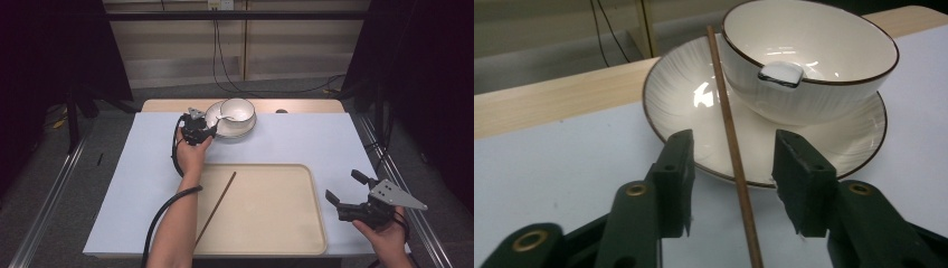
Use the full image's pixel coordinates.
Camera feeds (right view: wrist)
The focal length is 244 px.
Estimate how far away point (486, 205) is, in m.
0.151
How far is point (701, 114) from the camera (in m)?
0.201
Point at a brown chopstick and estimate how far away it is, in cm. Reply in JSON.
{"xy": [728, 117], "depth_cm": 15.6}
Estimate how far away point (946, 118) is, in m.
0.214
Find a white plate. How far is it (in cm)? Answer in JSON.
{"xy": [680, 94], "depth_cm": 20.9}
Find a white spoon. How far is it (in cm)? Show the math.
Position in the image: (780, 75)
Edges: (762, 67), (800, 81)
Size in the image = √((800 − 762)² + (81 − 67)²) = 40 px
True size ≈ 1.8 cm
Distance = focal length × true size ÷ size in the image = 244 × 1.8 ÷ 40 = 11.0 cm
